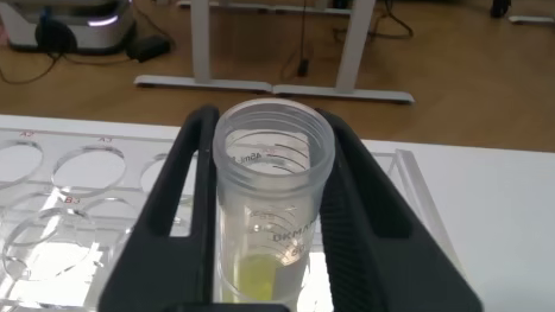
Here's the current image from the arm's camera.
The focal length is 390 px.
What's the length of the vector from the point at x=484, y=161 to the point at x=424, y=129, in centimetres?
134.2 centimetres.
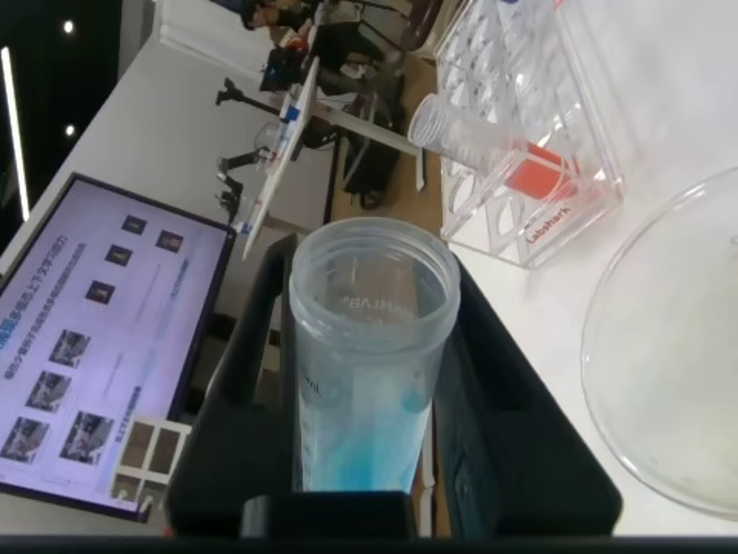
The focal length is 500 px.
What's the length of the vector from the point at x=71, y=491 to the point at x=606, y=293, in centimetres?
269.0 centimetres.
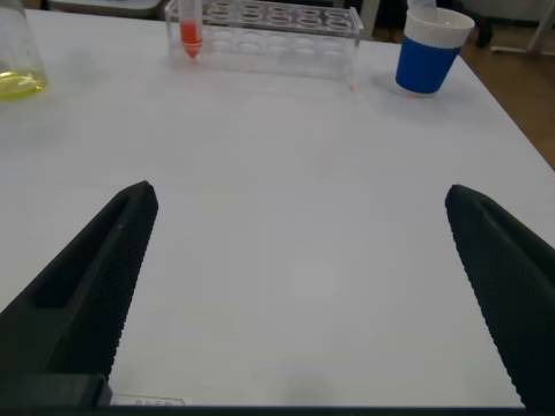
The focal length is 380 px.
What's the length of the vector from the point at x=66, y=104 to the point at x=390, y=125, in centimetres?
36.3 centimetres.
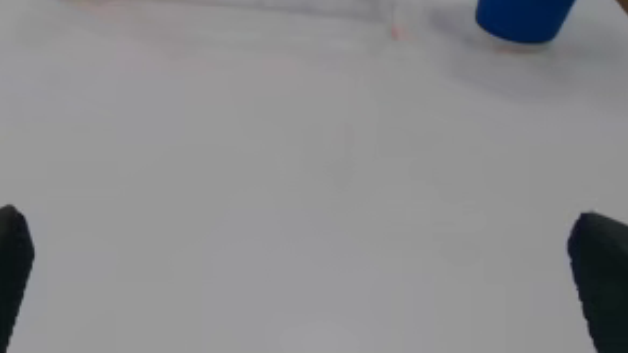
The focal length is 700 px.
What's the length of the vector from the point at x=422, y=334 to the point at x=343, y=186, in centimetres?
10.0 centimetres.
